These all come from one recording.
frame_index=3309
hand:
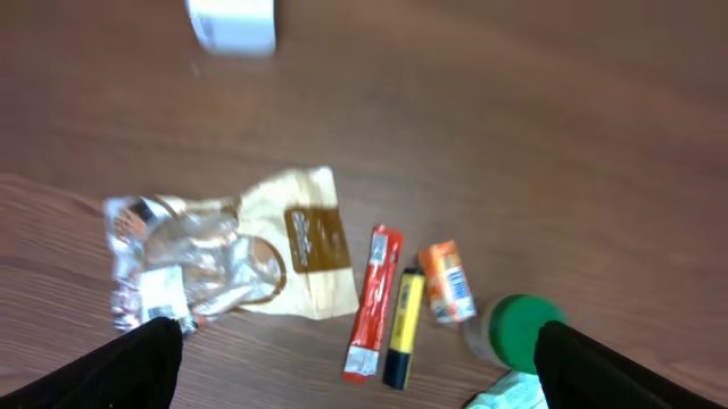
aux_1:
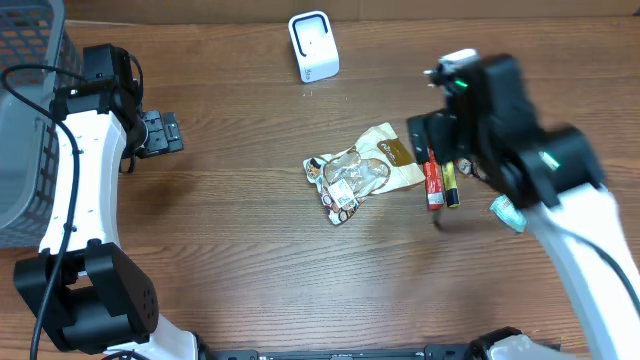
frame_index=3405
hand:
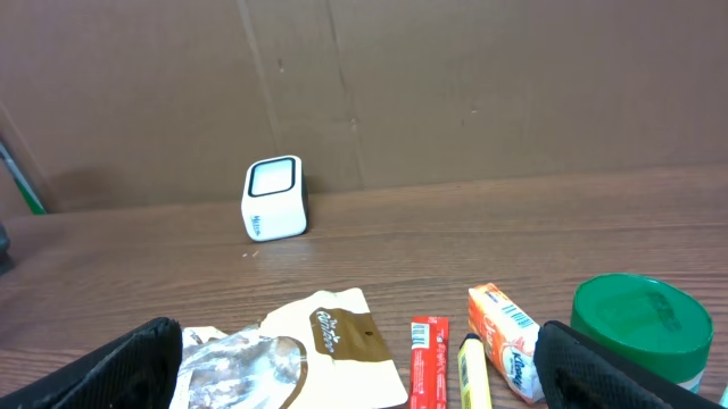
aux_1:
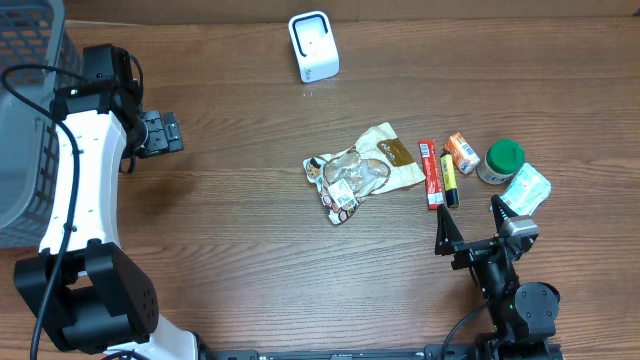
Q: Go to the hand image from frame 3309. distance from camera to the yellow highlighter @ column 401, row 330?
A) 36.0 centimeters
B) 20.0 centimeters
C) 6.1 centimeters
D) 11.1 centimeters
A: A) 36.0 centimeters
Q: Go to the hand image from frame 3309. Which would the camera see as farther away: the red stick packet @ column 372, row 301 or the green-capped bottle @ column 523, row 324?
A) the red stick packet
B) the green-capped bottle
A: A) the red stick packet
